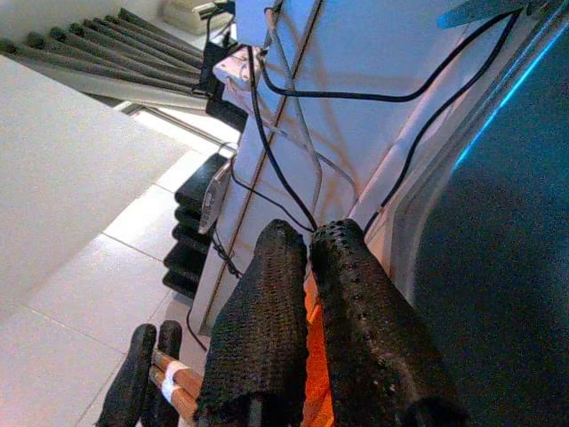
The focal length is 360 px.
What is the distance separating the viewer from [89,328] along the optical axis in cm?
96.8

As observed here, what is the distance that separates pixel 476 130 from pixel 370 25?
166 mm

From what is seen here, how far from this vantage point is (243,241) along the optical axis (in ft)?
2.175

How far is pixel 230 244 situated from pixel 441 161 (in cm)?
39.7

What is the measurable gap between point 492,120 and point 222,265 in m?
0.519

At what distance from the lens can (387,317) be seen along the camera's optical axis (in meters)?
0.063

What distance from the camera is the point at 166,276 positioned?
0.979 metres

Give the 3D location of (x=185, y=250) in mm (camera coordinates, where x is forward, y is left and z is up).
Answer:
(915, 252, -108)

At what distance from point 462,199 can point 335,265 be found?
13.27 inches

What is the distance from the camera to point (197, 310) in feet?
2.721

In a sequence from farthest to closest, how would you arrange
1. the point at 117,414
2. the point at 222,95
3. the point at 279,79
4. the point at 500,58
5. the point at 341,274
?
the point at 222,95 → the point at 279,79 → the point at 500,58 → the point at 117,414 → the point at 341,274

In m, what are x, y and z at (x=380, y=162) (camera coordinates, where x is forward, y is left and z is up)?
(0.500, -0.137, 0.064)

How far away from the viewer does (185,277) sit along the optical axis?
97.2cm

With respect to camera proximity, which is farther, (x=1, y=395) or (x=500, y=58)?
(x=1, y=395)

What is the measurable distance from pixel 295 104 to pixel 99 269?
0.935 m

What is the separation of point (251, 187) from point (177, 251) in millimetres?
441

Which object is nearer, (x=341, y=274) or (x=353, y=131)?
(x=341, y=274)

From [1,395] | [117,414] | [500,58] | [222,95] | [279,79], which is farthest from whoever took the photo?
[1,395]

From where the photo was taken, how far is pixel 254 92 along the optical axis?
1.520ft

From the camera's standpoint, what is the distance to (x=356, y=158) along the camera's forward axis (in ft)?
1.663

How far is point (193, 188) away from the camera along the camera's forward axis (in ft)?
2.496

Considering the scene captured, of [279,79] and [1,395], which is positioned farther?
[1,395]

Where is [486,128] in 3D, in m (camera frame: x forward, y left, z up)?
(0.338, -0.195, 0.076)
